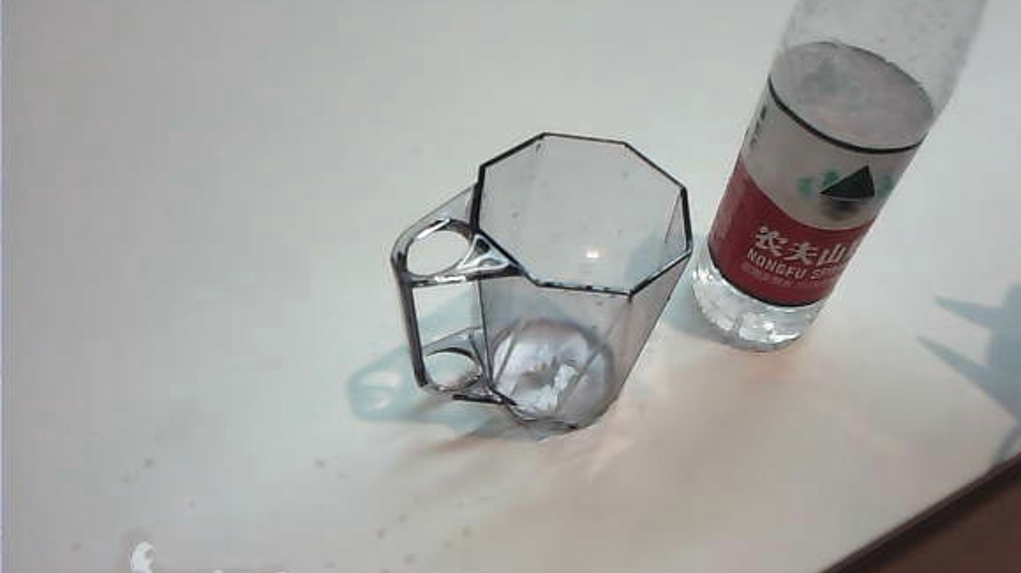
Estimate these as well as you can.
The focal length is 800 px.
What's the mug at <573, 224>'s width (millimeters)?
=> 88
